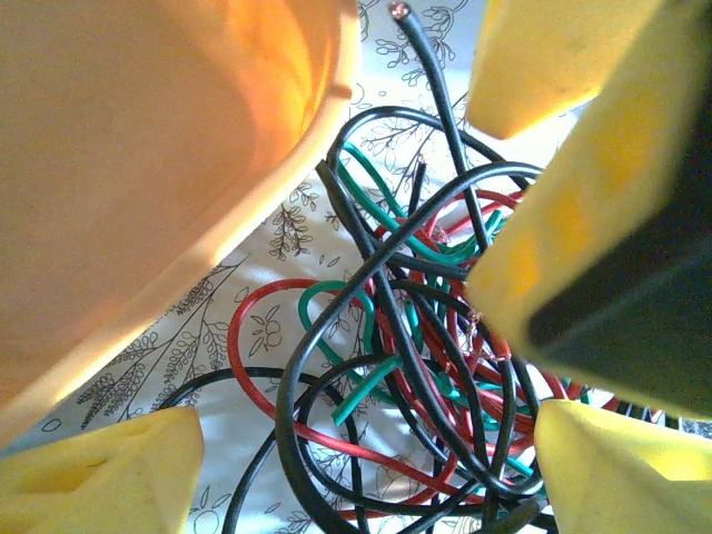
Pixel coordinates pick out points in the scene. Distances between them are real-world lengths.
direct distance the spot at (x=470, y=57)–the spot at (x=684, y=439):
156 mm.
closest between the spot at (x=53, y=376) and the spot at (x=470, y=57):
The spot at (x=53, y=376).
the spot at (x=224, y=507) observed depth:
142 mm.
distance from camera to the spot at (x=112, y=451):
73 mm.
